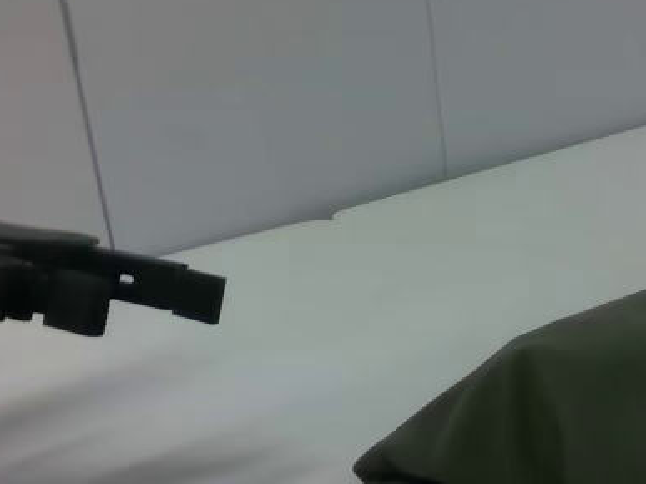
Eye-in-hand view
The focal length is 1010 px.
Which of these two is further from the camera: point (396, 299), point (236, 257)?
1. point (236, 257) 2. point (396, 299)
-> 1.
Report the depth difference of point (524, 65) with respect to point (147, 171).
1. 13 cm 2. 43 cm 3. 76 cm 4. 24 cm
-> 4.
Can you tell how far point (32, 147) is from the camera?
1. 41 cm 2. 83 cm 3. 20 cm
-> 2.
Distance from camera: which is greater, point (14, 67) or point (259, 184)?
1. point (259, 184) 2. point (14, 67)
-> 1.
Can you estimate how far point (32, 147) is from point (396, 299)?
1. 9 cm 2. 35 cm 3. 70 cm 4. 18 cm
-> 2.
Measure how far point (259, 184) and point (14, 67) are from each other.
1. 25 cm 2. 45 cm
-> 1.
